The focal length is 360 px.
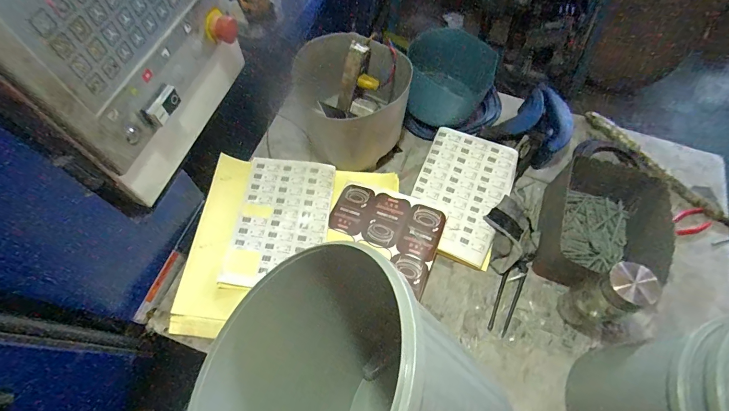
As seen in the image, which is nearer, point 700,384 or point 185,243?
point 700,384

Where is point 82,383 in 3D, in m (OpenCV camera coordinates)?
(-0.398, 0.250, 0.502)

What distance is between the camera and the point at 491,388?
0.345m

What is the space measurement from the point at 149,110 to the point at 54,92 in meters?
0.116

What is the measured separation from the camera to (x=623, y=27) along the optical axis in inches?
55.19

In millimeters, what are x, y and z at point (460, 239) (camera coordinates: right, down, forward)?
(190, 67, 709)

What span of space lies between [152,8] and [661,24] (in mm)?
1730

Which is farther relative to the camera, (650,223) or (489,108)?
(489,108)

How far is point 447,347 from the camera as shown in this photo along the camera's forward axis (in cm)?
31.9

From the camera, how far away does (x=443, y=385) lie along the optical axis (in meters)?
0.314

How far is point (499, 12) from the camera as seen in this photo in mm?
1672

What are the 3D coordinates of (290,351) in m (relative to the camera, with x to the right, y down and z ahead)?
(-0.087, 0.172, 0.419)

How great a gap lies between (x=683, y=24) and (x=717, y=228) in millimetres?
1033

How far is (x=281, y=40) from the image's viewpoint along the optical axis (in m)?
1.022

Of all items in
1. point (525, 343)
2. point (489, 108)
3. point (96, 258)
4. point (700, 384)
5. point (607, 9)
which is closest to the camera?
point (700, 384)

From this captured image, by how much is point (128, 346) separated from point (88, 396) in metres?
0.088

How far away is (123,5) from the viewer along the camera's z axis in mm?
414

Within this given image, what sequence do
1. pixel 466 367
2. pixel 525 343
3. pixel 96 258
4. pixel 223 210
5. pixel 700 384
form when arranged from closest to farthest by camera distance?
pixel 466 367, pixel 700 384, pixel 96 258, pixel 525 343, pixel 223 210

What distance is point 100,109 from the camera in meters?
0.417

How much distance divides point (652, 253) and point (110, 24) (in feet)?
2.947

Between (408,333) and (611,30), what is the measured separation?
67.23 inches

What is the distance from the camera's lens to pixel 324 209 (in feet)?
2.433
